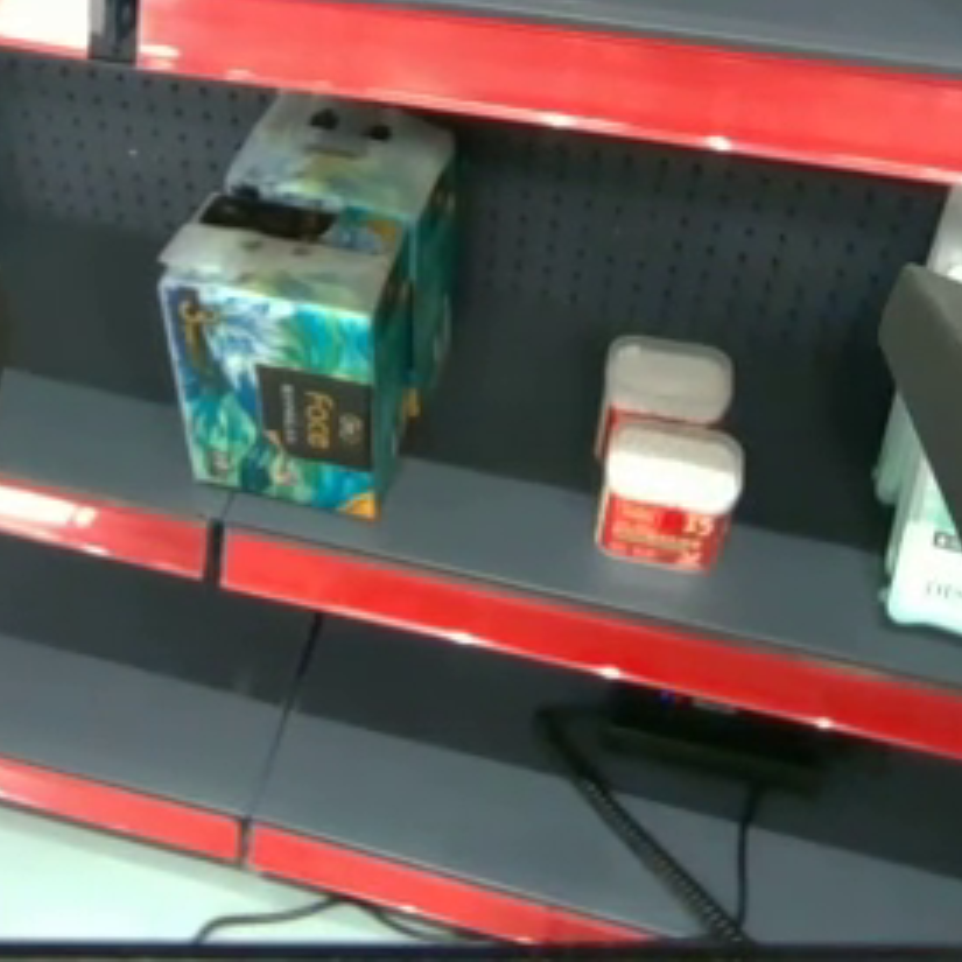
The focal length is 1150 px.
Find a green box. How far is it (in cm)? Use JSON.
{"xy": [285, 330], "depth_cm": 66.2}
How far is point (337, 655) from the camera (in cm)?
106.2
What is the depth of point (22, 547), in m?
1.14
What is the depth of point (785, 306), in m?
0.85
